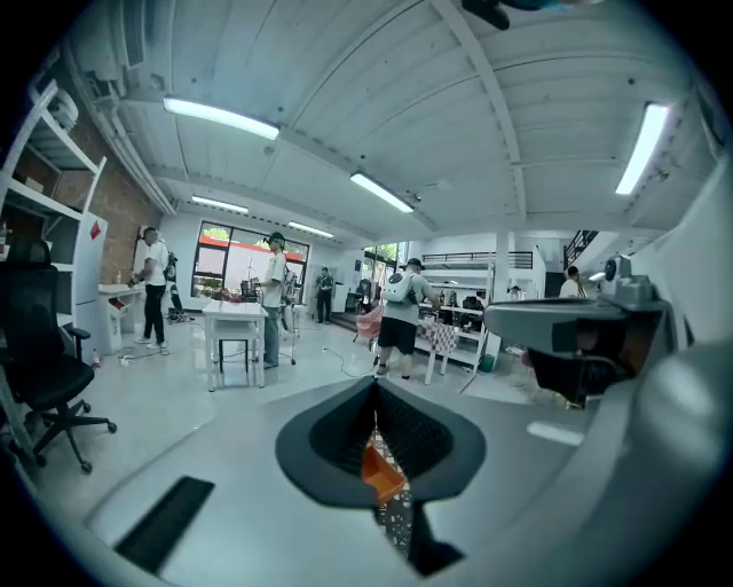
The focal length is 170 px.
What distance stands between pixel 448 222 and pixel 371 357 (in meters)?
3.13

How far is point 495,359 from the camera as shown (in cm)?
253.7

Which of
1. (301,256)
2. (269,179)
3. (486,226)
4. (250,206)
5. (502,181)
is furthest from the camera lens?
(301,256)

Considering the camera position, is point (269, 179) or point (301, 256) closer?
point (269, 179)

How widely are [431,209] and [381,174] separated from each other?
1.26m

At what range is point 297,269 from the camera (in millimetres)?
5273

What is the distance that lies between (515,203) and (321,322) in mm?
5312

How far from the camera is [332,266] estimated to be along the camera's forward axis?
574.6 centimetres

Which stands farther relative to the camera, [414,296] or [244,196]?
[244,196]

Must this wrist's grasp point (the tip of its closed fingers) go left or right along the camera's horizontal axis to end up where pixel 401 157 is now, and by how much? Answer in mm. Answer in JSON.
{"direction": "right", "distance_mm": 411}

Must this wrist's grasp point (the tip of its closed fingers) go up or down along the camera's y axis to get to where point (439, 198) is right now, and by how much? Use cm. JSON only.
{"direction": "up", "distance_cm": 162.8}

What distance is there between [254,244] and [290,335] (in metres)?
3.08

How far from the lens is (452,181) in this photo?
6.949 ft

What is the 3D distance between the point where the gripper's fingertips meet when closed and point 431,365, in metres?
2.24

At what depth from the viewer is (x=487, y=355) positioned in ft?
8.49

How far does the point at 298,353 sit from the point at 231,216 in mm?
4201

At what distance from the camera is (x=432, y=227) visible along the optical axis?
3556mm

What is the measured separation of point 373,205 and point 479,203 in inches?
76.42

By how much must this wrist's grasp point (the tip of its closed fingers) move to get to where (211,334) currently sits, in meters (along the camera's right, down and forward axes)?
(-1.446, 0.341, 1.129)

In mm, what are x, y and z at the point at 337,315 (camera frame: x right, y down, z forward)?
(-1008, 802, 5533)

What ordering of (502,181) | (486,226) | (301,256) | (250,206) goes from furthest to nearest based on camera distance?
(301,256) → (250,206) → (486,226) → (502,181)

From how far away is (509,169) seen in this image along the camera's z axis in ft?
5.04

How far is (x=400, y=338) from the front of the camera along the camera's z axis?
2.00 meters

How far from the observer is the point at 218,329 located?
1.36m

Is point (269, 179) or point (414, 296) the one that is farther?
point (269, 179)

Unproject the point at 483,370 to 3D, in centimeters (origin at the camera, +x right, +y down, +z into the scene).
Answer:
(200.1, 138.2, 251.4)

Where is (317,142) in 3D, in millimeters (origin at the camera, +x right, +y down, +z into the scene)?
(-618, -1822, 1688)
